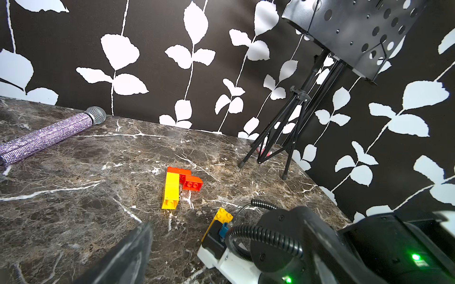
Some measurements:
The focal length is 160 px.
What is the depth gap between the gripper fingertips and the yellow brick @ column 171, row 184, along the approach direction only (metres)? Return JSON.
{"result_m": 0.232}
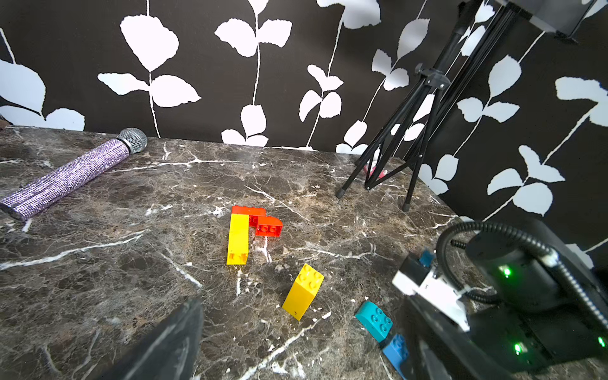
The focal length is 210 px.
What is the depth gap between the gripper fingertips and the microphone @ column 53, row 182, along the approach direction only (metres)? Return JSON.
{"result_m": 0.234}
